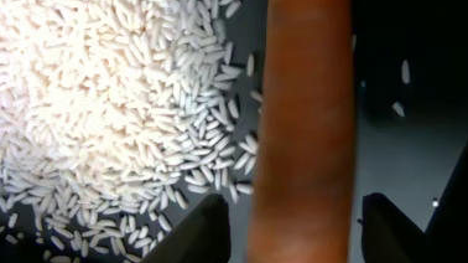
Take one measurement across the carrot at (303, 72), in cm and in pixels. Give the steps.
Physical size ≈ 2.1 cm
Edges: (266, 69), (352, 76)
Size in the image = √((352 − 266)² + (76 − 69)²) = 86 px
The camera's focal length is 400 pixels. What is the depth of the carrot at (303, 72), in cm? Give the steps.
Distance from the camera = focal length × physical size / size in the image = 400 × 2.1 / 86 = 9.8 cm
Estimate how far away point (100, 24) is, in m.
0.119
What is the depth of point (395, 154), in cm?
11.8
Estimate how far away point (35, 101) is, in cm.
12.5
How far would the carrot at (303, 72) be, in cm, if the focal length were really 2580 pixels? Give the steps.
Distance from the camera = focal length × physical size / size in the image = 2580 × 2.1 / 86 = 63.0 cm
